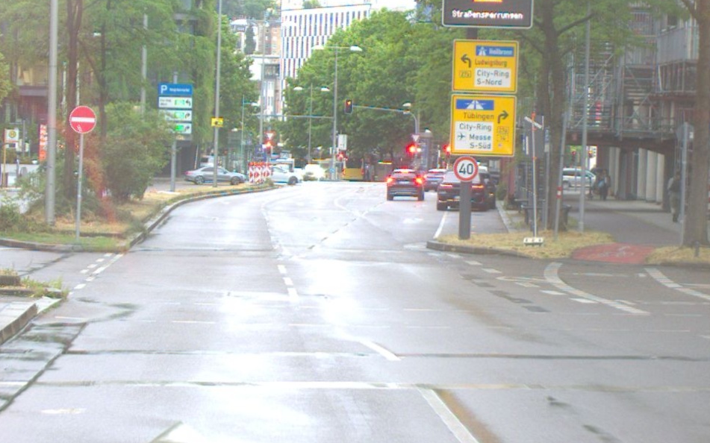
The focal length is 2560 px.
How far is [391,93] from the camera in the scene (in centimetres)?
5983

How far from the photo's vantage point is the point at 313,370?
867 inches

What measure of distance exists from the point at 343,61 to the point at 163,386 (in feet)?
131

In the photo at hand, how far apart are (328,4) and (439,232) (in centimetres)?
588

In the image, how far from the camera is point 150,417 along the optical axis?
57.2 ft

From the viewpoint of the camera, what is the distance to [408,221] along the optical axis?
5988cm

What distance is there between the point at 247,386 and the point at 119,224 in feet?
130

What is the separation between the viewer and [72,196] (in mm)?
62229

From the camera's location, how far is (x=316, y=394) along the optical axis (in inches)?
773

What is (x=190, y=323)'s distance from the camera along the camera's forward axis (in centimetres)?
2871

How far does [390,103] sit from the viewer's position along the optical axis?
5971 cm

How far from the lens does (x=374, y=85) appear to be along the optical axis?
59.8 m

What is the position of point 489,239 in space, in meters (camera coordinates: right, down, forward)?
(3.03, 0.39, 57.89)

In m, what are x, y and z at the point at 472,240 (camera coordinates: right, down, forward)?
(2.66, 0.43, 57.85)

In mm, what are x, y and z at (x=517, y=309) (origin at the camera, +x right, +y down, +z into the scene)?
(2134, 1150, 33709)
